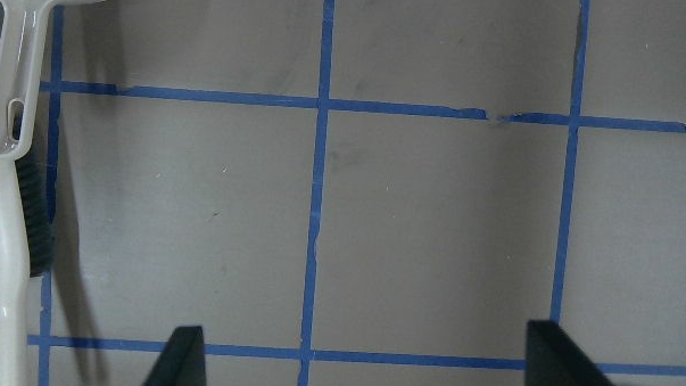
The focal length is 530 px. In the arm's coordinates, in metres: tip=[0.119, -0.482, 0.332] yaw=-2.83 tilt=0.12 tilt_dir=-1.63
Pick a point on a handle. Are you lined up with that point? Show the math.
Handle: at (15, 92)
Going straight down, the gripper lands at: (325, 210)
Error right in the picture ≈ -0.239 m
Error up in the picture ≈ 0.105 m
Picture right, in the arm's axes = (cos(yaw), sin(yaw)) = (cos(-2.83), sin(-2.83)) = (-0.952, -0.307)
Picture up, in the arm's axes = (-sin(yaw), cos(yaw)) = (0.307, -0.952)
Move = error right * picture right + error up * picture up = -0.239 * (-0.952, -0.307) + 0.105 * (0.307, -0.952) = (0.260, -0.027) m
Goal = tip + move = (0.119, -0.482) + (0.260, -0.027) = (0.379, -0.509) m
Distance to move = sqrt(0.260^2 + (-0.027)^2) = 0.261 m
Lined up (within 0.02 m)? 0.261 >= 0.02, so no
